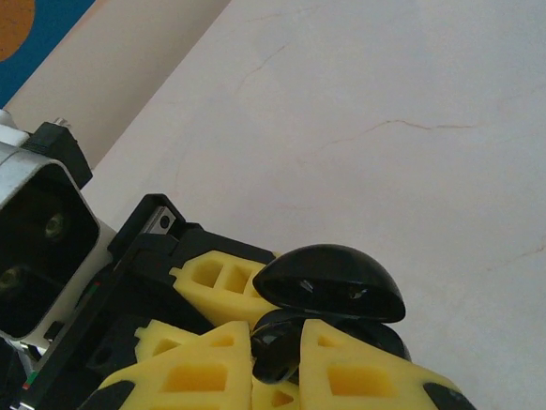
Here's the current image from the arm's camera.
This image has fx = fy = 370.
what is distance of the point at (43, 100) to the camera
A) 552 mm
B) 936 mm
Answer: A)
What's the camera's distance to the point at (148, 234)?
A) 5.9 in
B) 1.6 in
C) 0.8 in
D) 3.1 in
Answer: A)
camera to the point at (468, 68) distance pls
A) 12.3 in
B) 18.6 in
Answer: A)
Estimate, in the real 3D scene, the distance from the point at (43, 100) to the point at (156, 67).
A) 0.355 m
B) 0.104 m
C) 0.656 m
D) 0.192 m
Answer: D)
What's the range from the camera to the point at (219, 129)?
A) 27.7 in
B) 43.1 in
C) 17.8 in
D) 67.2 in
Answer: C)
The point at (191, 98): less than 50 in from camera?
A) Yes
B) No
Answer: A)
